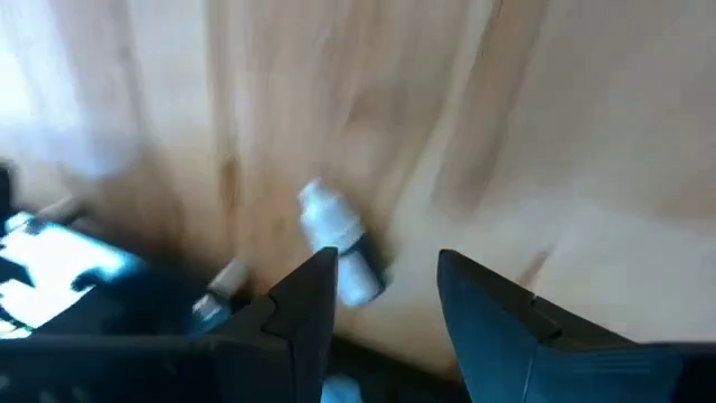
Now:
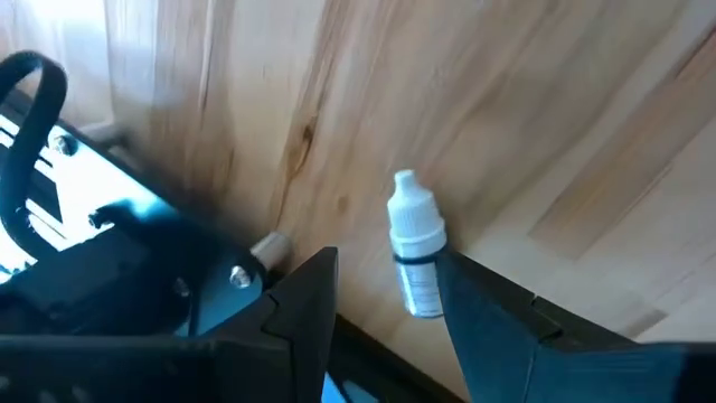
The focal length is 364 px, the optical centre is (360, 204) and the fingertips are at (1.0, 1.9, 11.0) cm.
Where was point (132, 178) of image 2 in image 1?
[101, 241]
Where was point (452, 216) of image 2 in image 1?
[365, 205]
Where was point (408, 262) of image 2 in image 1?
[342, 255]
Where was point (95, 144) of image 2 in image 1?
[60, 220]
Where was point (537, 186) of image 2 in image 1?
[420, 164]
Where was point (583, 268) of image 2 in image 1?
[479, 220]
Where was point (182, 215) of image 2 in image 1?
[150, 265]
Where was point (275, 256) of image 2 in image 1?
[238, 281]
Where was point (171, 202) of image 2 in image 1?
[139, 254]
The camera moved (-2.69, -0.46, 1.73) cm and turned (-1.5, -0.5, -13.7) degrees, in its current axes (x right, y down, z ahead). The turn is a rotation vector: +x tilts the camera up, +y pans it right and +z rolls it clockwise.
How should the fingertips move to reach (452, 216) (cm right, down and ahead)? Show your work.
Match in image 1: (365, 205)
Lens distortion: small
With the camera's turn undone = (365, 205) rotated by (1.5, 0.5, 13.7) degrees = (369, 197)
Shift in x = 369 - 452 = -83 px
Pixels from centre = 369 - 360 = 9 px
Depth = (focal length * move right - pixels from centre * move ahead) / shift = (364 * (-2.69) - 9 * 1.73) / (-83) = (-979.16 - 15.57) / (-83) = -994.73 / (-83) = 12.0 cm
Right of the camera = (x - centre x) * depth / focal length = (452 - 360) * 12.0 / 364 = 3.0 cm
Down from the camera = (y - centre y) * depth / focal length = (216 - 204) * 12.0 / 364 = 0.4 cm
Offset = (right, down, depth) - fingertips = (3.0, 0.4, 12.0) - (1.0, 1.9, 11.0) = (2.0, -1.5, 1.0) cm
Between the fingers? no
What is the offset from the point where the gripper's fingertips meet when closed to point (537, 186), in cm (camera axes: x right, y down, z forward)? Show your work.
Match in image 1: (420, 164)
Lens distortion: small
With the camera's turn undone = (420, 164) rotated by (1.5, 0.5, 13.7) degrees = (432, 170)
Shift in x = 432 - 537 = -105 px
Pixels from centre = 432 - 360 = 72 px
Depth = (focal length * move right - pixels from centre * move ahead) / shift = (364 * (-2.69) - 72 * 1.73) / (-105) = (-979.16 - 124.56) / (-105) = -1103.72 / (-105) = 10.5 cm
Right of the camera = (x - centre x) * depth / focal length = (537 - 360) * 10.5 / 364 = 5.1 cm
Down from the camera = (y - centre y) * depth / focal length = (186 - 204) * 10.5 / 364 = -0.5 cm
Offset = (right, down, depth) - fingertips = (5.1, -0.5, 10.5) - (1.0, 1.9, 11.0) = (4.1, -2.4, -0.5) cm
Between the fingers? no
